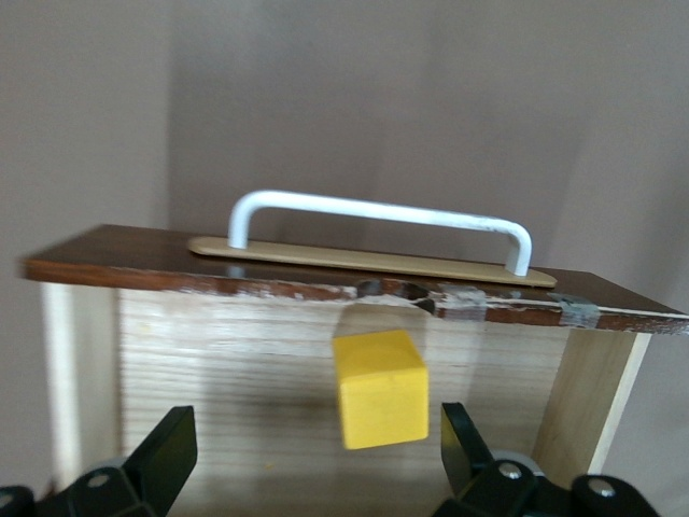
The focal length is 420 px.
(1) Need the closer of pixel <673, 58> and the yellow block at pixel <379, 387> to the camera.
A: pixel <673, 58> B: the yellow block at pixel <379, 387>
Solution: B
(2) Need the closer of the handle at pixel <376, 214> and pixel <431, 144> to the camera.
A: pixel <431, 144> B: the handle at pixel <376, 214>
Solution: B
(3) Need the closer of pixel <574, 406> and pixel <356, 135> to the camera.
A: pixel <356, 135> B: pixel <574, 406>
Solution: B
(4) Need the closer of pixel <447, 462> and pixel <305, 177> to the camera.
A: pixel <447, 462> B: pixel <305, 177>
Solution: A
